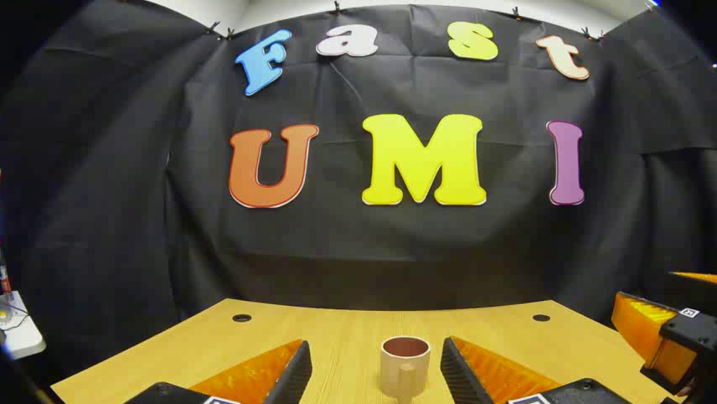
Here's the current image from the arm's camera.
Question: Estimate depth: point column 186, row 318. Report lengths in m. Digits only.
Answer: 0.678

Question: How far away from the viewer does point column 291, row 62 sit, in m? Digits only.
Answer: 0.802

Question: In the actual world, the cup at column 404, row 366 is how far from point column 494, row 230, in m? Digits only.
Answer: 0.517

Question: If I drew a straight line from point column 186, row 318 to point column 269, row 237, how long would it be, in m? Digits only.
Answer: 0.458

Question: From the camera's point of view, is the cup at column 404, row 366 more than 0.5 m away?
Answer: no

